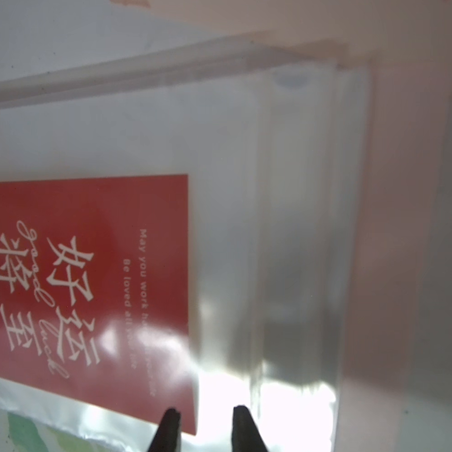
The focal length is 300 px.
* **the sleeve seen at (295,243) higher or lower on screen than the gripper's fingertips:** Higher.
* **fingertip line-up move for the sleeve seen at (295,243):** Right by 3 cm; up by 4 cm.
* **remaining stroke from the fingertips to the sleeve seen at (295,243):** 3 cm.
